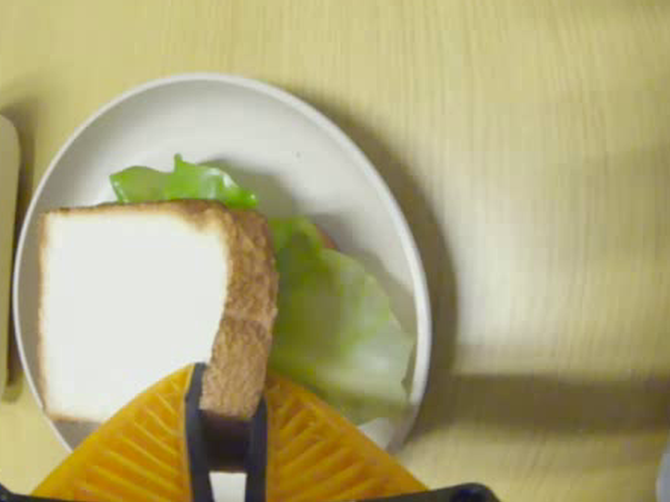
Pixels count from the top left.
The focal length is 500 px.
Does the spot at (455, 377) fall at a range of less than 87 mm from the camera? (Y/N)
N
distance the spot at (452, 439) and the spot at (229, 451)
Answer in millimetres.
Taking depth into account, the spot at (452, 439) and the spot at (229, 451) are 97 mm apart.
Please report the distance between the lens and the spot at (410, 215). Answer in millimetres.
Seen from the camera, the spot at (410, 215) lies at a depth of 183 mm.
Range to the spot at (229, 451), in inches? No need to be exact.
In camera coordinates, the spot at (229, 451) has a depth of 5 in.
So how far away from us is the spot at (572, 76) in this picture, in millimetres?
The spot at (572, 76) has a depth from the camera of 156 mm.
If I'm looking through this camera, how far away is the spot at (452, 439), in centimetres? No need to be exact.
The spot at (452, 439) lies at roughly 17 cm from the camera.
